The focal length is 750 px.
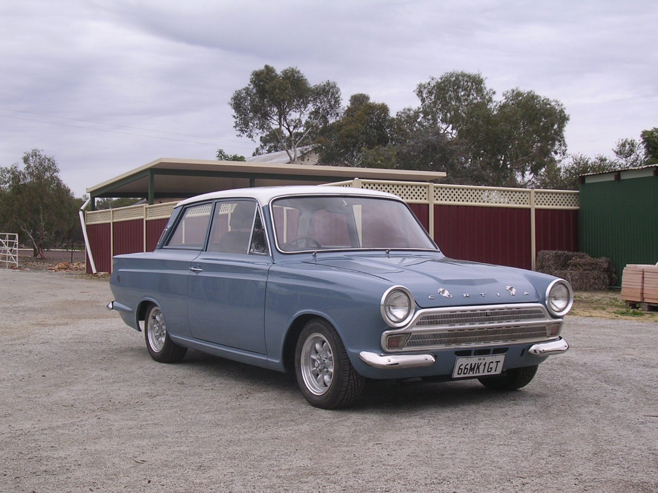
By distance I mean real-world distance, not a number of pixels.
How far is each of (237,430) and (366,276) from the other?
133cm

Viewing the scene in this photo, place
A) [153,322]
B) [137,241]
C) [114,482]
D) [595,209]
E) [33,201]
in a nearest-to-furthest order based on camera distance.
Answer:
[114,482]
[153,322]
[595,209]
[137,241]
[33,201]

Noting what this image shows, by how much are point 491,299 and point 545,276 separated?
718 mm

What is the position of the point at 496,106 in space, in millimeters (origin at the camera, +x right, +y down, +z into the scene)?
(11471, -9567, 51531)

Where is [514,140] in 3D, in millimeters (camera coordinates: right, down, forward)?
(12108, -6919, 49125)

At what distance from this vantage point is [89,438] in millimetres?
4699

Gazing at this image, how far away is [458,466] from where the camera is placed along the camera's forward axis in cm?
398

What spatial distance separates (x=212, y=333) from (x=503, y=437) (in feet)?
9.38

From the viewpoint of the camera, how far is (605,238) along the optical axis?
1786 centimetres

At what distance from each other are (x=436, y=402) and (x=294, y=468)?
1.89 metres

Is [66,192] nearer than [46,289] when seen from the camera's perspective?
No

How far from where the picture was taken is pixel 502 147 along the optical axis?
49.1 meters

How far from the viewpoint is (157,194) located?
35.5 meters

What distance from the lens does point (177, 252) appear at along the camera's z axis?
7.46 m

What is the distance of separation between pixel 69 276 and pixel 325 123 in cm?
3253

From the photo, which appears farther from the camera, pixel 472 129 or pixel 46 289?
pixel 472 129

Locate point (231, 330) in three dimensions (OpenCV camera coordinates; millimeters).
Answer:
(-803, 692, 6227)

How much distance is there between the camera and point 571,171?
136 ft

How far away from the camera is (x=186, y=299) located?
22.6 feet

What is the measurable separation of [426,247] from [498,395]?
144 cm

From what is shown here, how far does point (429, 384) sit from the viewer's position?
21.0 ft

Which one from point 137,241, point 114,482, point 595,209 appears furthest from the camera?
point 137,241

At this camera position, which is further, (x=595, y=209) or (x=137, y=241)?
(x=137, y=241)
